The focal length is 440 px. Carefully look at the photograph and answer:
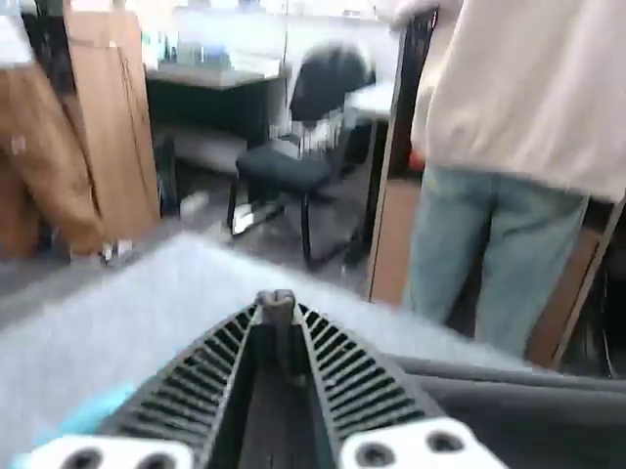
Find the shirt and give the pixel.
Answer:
[518,401]

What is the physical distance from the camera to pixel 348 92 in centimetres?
185.9

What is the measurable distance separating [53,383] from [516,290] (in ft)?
2.839

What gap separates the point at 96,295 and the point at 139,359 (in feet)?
0.419

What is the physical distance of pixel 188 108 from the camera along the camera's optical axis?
2.327 metres

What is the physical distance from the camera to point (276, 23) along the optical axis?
6.531 feet

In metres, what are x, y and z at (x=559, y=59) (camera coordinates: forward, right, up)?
(0.721, 0.416, 0.276)

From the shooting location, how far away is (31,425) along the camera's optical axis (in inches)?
14.45

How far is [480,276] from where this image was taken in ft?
3.435

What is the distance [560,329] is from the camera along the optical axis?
1.127 meters

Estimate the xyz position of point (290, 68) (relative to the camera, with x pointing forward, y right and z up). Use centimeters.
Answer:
(204.0, -5.2, 73.6)

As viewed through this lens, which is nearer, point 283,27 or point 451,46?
point 451,46

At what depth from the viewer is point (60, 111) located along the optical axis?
64.05 inches

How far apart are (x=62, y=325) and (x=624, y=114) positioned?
848 millimetres

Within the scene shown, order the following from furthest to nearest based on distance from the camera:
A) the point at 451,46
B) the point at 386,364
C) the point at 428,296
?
the point at 428,296, the point at 451,46, the point at 386,364

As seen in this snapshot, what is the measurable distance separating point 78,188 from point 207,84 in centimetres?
68.1

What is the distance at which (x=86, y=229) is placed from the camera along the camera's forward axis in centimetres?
184.6
